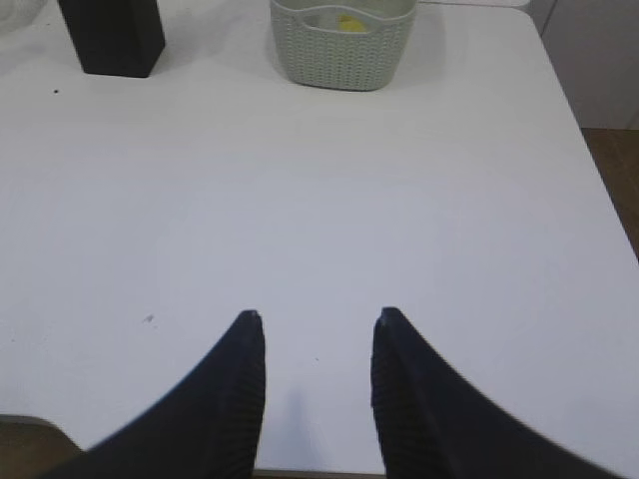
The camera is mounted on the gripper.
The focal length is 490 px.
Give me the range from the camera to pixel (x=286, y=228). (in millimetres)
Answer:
416mm
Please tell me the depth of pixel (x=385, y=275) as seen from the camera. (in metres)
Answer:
0.389m
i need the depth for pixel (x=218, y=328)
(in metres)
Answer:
0.356m
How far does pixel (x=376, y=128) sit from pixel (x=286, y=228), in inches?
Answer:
6.3in
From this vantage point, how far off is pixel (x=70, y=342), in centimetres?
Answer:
34.5cm
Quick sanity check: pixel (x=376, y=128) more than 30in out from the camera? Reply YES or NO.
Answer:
NO
